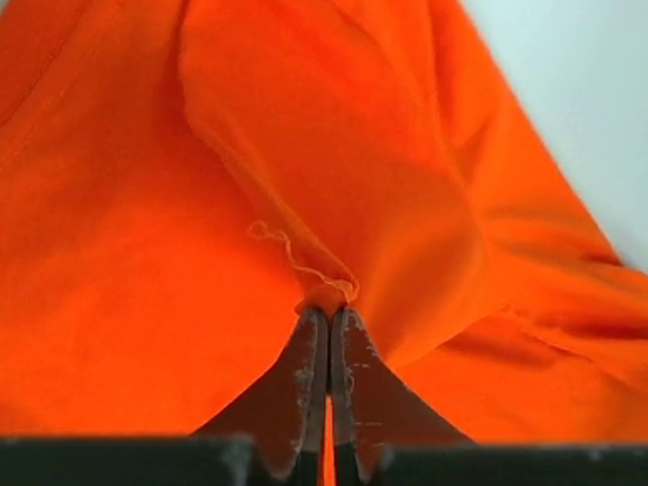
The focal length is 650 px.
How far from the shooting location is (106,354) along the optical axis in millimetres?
248

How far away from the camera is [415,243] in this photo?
0.915ft

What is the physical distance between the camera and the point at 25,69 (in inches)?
8.21

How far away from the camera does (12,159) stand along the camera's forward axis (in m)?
0.213

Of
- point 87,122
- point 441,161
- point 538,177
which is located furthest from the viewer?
point 538,177

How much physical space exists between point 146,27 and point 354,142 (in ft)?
0.297

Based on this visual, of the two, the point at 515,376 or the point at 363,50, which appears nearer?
the point at 363,50

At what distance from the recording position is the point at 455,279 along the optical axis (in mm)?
294

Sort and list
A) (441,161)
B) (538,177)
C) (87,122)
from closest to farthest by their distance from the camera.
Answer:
(87,122) → (441,161) → (538,177)

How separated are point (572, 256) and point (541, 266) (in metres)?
0.036

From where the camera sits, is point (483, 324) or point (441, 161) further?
point (483, 324)

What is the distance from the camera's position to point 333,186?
0.848 ft

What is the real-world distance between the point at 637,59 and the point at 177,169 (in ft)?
1.019

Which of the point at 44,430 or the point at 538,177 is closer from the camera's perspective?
the point at 44,430

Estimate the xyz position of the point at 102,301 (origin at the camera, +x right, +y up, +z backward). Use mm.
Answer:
(-83, -22, -242)

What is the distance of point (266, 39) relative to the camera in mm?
245

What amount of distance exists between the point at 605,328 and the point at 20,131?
0.375 m

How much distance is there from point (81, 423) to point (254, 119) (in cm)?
13.4

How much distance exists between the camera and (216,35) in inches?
9.32

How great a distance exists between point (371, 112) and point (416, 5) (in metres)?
0.051

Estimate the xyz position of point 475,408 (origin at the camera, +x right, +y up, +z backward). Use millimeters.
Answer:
(90, -99, -384)

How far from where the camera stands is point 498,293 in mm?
368

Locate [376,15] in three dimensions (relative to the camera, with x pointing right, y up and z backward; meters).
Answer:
(0.022, 0.093, -0.265)
